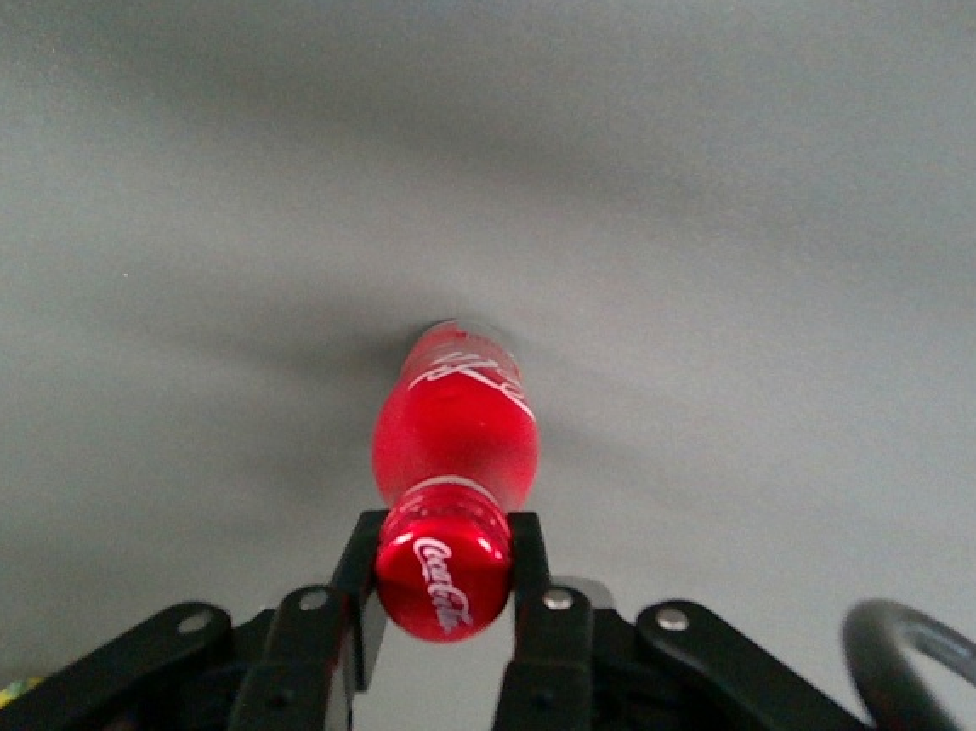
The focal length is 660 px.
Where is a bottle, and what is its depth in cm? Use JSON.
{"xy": [458, 432], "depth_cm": 17.5}
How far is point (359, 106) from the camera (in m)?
0.29
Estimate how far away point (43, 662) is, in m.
0.32
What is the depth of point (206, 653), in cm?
10.1
